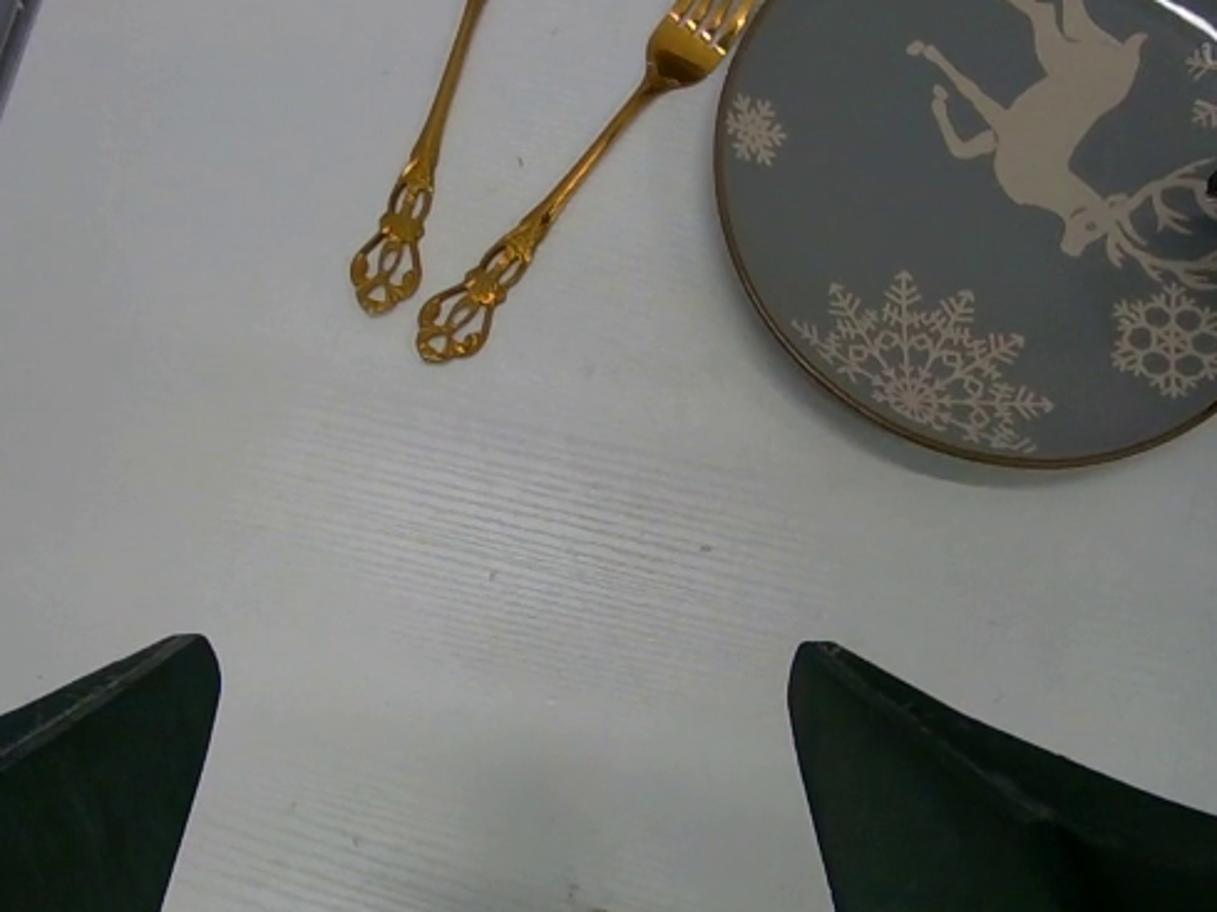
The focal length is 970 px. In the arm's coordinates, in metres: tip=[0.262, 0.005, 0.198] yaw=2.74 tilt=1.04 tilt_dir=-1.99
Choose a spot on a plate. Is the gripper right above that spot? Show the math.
Plate: at (997, 187)
Going straight down, the gripper lands at: (513, 683)
Gap right in the picture ≈ 0.174 m
Gap up in the picture ≈ 0.177 m
Picture right, in the arm's axes = (cos(yaw), sin(yaw)) = (cos(2.74), sin(2.74)) = (-0.920, 0.391)
Picture up, in the arm's axes = (-sin(yaw), cos(yaw)) = (-0.391, -0.920)
Move = gap right × picture right + gap up × picture up = 0.174 × (-0.920, 0.391) + 0.177 × (-0.391, -0.920) = (-0.229, -0.095) m
New position = tip + move = (0.262, 0.005) + (-0.229, -0.095) = (0.033, -0.090) m
Distance to move = √((-0.229)² + (-0.095)²) = 0.248 m
Lined up (within 0.02 m)? 0.248 ≥ 0.02, so no
